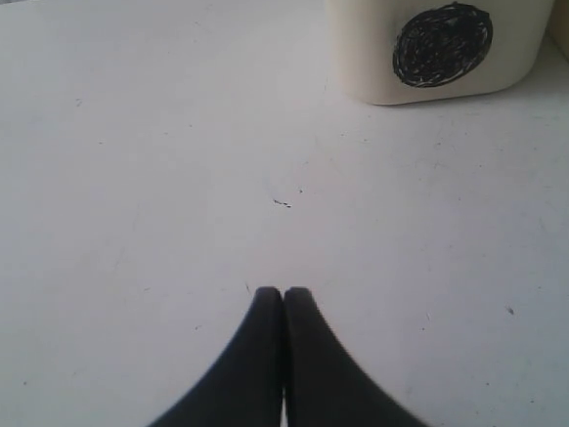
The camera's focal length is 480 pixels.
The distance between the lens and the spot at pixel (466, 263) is 0.274 metres.
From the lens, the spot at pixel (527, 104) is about 0.362 metres away.
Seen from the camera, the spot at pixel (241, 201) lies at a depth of 0.332 metres.
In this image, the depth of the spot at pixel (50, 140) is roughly 0.417 metres.
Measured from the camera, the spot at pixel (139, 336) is 0.268 metres away.
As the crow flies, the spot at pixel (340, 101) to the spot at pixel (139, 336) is 0.244 metres.
